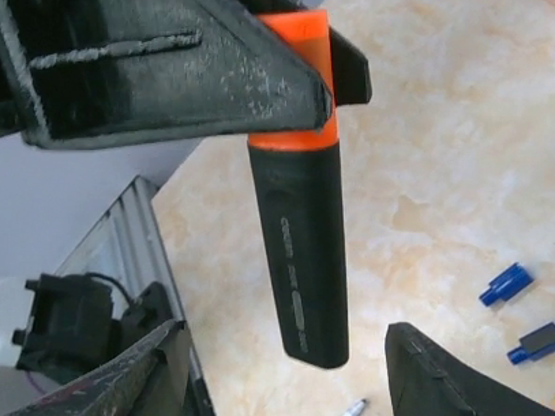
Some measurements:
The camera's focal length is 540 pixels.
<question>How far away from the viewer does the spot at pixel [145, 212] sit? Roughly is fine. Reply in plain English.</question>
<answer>I'd estimate 71 cm.</answer>
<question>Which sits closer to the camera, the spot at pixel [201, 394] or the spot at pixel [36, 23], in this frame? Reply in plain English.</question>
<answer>The spot at pixel [36, 23], by the look of it.</answer>
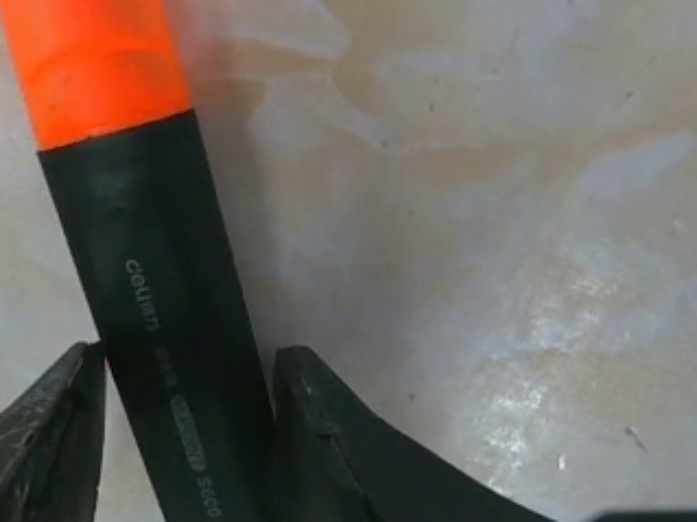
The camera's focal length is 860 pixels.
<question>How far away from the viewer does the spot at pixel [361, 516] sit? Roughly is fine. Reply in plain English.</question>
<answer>I'd estimate 8 cm.</answer>
